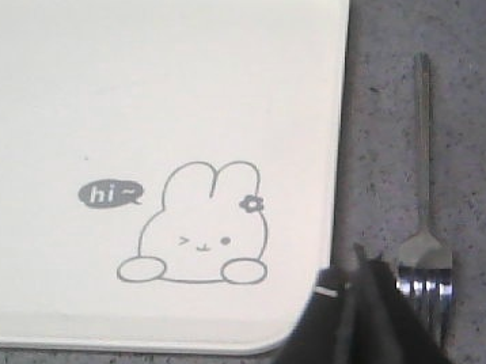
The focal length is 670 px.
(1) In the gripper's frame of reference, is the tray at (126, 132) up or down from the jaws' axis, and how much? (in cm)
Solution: down by 5.4 centimeters
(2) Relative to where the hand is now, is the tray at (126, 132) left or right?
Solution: left
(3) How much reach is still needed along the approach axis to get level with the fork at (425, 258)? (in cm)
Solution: approximately 16.3 centimeters
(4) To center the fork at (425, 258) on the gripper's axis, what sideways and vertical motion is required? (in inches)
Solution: right by 1.3 inches and down by 3.4 inches
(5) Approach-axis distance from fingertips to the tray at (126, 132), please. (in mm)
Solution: approximately 237 millimeters
